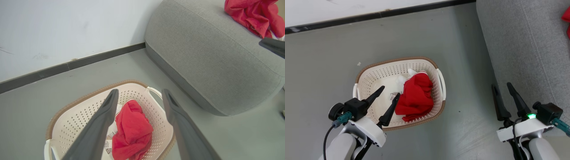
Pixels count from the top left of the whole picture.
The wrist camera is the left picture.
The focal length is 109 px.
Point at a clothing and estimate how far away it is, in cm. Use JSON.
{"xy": [131, 130], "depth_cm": 30.1}
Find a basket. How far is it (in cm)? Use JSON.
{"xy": [73, 117], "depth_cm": 27.9}
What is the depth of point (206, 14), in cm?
37.4
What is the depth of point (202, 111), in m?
0.533
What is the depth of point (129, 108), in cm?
33.0
